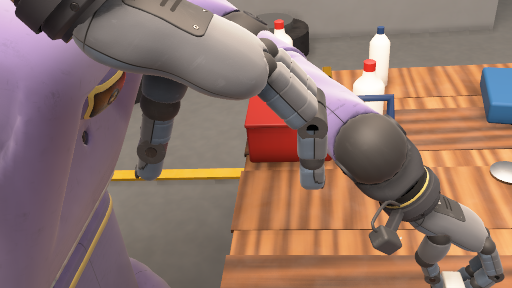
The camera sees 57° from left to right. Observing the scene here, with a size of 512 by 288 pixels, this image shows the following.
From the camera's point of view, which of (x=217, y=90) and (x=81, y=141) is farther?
(x=81, y=141)

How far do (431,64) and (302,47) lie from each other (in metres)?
0.64

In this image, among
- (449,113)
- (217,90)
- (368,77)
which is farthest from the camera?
(449,113)

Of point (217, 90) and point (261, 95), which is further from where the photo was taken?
point (261, 95)

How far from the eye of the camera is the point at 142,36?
207mm

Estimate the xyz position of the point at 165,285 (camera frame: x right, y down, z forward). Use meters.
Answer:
(-0.203, 0.317, 1.062)

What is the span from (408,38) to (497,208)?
1.91 m

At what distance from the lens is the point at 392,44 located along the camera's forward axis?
2537 mm

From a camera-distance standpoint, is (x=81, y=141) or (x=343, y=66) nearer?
(x=81, y=141)

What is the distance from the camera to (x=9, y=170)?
1.388 feet

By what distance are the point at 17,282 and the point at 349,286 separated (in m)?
0.47

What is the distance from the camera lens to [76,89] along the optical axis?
1.398 feet

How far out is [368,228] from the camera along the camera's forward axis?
2.751 feet

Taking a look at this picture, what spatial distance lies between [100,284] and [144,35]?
0.72 metres

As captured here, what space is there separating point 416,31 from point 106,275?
90.42 inches

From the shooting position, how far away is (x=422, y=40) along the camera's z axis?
2.55 m

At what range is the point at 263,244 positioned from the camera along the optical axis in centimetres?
83.0

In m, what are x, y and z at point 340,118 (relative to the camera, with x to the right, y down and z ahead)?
(0.087, -0.026, 0.489)

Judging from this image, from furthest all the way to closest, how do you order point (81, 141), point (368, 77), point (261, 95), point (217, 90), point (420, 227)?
point (368, 77) > point (81, 141) > point (420, 227) > point (261, 95) > point (217, 90)

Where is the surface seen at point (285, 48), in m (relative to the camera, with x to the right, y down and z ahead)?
(0.038, -0.123, 0.613)

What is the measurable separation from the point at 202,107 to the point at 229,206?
2.315ft

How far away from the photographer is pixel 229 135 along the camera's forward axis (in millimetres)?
1904

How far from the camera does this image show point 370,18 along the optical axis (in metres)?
2.62
